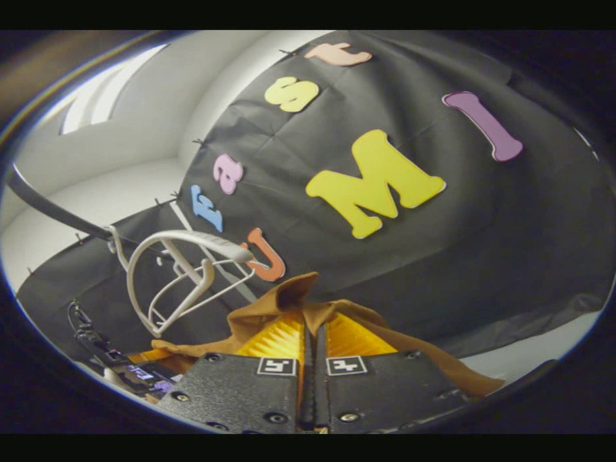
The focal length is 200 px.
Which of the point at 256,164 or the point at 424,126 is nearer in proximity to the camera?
the point at 424,126

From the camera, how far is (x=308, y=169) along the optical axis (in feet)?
2.026

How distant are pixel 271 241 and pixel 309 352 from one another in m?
0.820

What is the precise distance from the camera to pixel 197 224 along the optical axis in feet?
3.845

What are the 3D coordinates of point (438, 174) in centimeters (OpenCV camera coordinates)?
(33.1, -17.5, 40.8)

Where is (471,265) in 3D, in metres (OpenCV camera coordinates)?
(0.545, 0.113, 0.475)

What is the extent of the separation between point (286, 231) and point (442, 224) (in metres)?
0.577

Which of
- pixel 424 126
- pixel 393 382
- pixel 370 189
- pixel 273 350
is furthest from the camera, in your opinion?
pixel 370 189

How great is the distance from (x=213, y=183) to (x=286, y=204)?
0.459 m

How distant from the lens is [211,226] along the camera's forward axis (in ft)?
3.578

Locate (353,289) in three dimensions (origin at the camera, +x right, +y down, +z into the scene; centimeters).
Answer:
(18.9, 27.2, 78.3)

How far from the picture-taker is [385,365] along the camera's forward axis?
0.186 feet

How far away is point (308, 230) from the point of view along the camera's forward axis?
0.747 metres

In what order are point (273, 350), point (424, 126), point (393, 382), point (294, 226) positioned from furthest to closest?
1. point (294, 226)
2. point (424, 126)
3. point (273, 350)
4. point (393, 382)

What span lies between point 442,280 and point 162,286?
1460 mm

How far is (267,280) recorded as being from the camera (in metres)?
1.047

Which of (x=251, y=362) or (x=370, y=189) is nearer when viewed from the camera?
(x=251, y=362)

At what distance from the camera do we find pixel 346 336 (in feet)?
0.309

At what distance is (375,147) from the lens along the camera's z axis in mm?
470

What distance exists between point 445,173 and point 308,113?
17.32 inches

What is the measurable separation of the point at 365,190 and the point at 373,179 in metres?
0.048

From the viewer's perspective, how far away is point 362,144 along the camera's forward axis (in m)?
0.485

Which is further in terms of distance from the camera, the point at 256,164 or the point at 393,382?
the point at 256,164
